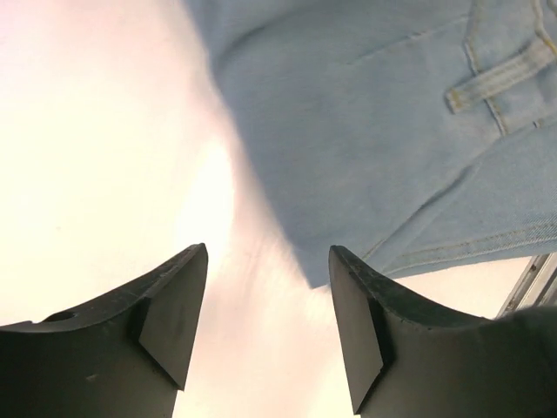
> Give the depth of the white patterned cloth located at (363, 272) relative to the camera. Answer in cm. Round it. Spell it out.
White patterned cloth not visible.
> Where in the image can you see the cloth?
(374, 131)
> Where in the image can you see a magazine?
No magazine in view.
